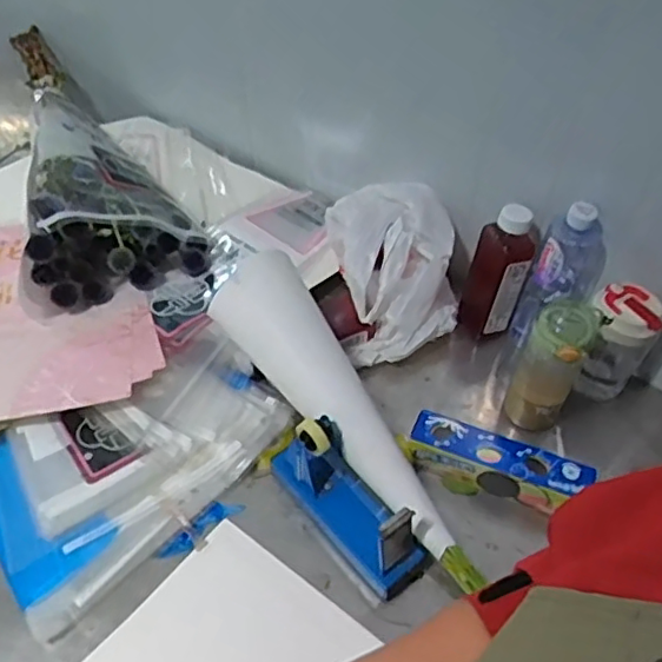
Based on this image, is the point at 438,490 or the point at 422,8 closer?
the point at 422,8

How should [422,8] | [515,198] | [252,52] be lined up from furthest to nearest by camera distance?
[252,52]
[515,198]
[422,8]

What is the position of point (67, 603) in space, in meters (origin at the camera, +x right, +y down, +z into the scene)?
(-0.276, 0.286, 0.713)

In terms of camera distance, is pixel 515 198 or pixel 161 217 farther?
pixel 515 198

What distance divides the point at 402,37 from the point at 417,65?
4.3 centimetres

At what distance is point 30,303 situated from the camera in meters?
0.924

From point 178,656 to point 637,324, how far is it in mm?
641

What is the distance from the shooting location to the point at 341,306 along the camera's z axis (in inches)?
38.83

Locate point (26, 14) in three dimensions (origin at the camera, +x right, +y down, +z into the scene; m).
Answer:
(-0.712, -0.739, 1.592)

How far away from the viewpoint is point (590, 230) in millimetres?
811

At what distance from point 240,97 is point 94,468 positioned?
75.4 cm

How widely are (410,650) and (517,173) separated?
74.7cm

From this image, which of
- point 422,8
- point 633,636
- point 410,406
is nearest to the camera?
point 633,636

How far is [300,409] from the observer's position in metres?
0.813

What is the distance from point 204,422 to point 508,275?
43.7 cm

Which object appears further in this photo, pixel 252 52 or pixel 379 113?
pixel 252 52

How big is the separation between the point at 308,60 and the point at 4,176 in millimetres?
532

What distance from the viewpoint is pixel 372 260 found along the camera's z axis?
36.13 inches

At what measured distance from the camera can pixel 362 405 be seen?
80.2 cm

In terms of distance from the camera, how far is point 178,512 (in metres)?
0.786

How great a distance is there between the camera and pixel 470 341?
0.988 meters

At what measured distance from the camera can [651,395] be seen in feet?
3.025

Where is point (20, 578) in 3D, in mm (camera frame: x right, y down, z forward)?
(-329, 263, 722)
